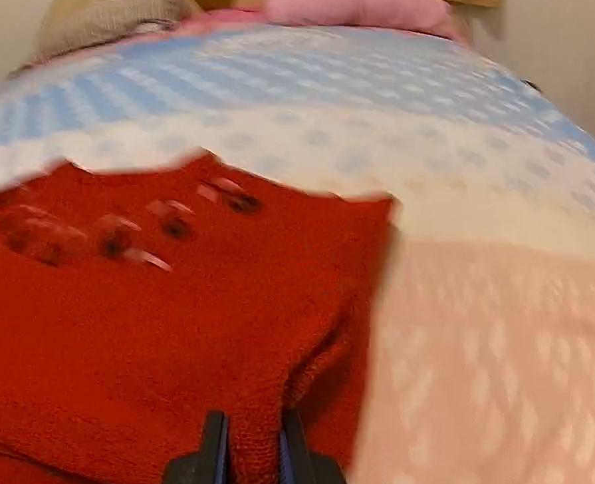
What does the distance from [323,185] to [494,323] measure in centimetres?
16.4

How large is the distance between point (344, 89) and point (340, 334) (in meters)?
0.432

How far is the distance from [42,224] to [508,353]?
0.328m

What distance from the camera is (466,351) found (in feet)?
0.600

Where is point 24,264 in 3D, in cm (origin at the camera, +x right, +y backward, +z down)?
(-18.6, -23.7, 0.8)

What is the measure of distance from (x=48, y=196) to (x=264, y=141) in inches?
8.00

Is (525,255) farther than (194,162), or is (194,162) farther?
(194,162)

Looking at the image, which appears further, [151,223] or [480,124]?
[480,124]

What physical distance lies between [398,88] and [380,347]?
448mm

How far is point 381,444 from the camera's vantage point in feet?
0.474

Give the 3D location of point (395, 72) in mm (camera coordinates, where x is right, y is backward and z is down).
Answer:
(162, -613, -278)

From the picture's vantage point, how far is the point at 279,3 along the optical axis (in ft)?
3.494

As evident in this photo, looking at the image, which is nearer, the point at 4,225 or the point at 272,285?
the point at 272,285

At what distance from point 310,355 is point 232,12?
1.547m

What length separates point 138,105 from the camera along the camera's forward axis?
1.730 feet

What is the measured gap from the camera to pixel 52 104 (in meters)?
0.630

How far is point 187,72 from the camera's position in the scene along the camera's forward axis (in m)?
0.661

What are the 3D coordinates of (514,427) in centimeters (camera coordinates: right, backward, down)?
(9.7, -14.5, 7.4)

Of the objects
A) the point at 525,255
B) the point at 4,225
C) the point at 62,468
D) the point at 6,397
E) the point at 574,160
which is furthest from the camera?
the point at 574,160

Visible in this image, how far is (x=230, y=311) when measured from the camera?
0.199 meters

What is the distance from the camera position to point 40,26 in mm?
1534

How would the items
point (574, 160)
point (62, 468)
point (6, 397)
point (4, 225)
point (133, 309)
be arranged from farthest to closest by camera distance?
point (574, 160) → point (4, 225) → point (133, 309) → point (6, 397) → point (62, 468)

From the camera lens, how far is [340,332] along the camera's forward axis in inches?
6.47
